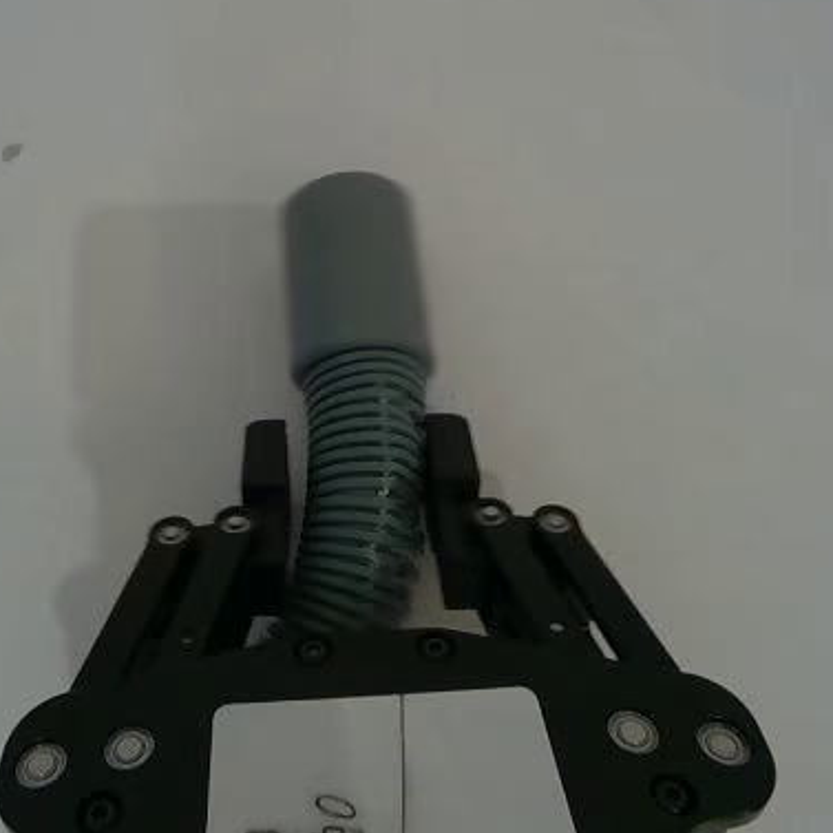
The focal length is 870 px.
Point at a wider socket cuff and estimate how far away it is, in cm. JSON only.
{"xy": [361, 279], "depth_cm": 17.0}
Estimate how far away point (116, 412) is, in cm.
16.3
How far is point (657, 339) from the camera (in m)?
0.167
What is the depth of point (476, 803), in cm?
9.7
